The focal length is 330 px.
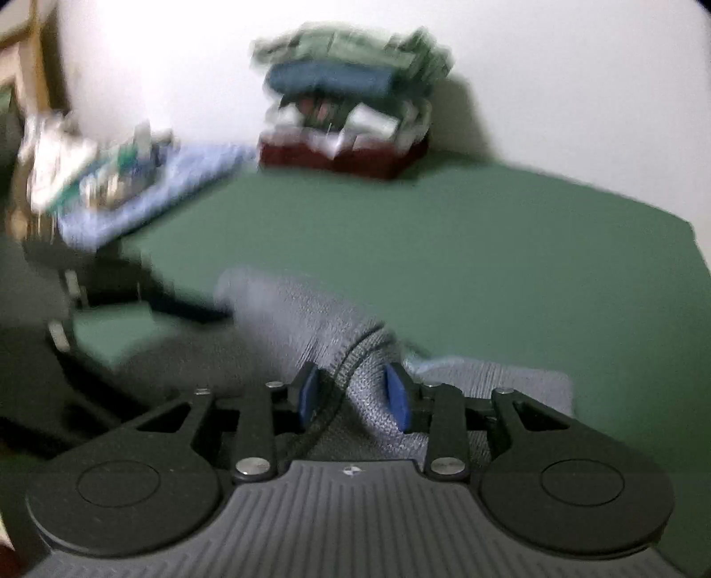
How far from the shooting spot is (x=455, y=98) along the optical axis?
1.599ft

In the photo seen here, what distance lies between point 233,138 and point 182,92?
0.253 metres

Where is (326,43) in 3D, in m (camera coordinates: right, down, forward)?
(-0.036, -0.323, 0.353)

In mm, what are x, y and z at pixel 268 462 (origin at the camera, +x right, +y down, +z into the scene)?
(-17, 34, 56)

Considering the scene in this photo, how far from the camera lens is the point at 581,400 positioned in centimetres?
18.0

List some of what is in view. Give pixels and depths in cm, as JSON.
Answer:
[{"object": "sweater", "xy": [311, 320], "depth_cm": 16.1}, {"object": "blue cloth", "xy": [145, 202], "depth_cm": 53.1}]

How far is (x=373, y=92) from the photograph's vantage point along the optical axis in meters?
0.370

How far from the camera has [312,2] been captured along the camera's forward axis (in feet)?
1.540

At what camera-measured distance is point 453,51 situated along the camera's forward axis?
0.434 m

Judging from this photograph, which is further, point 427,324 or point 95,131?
point 95,131

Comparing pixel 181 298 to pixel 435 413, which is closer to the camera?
pixel 435 413

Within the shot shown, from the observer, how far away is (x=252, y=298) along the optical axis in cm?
19.5

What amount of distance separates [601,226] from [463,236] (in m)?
0.216

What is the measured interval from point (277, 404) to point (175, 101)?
41.91 inches

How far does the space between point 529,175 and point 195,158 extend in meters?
0.722

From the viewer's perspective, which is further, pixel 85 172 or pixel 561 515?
pixel 85 172

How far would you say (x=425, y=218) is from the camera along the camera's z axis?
1.216ft

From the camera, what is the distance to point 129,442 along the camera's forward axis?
2.10 inches
